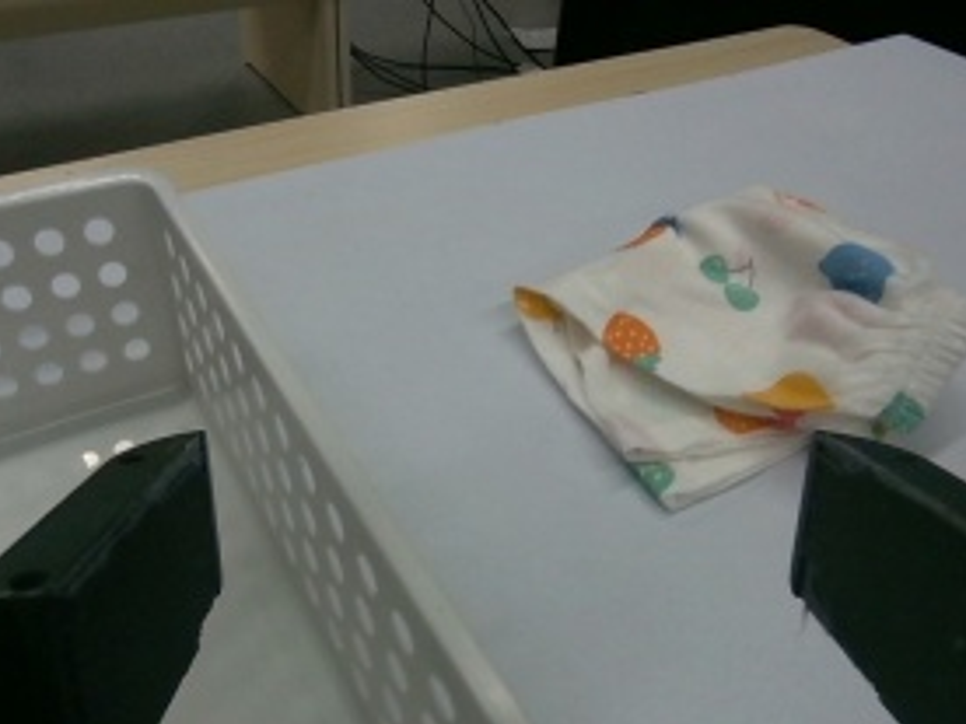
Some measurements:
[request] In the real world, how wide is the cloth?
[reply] 14.3 cm
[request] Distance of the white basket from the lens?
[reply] 25.5 cm
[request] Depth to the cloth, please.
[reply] 30.4 cm
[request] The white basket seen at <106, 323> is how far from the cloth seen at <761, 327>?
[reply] 24.6 cm
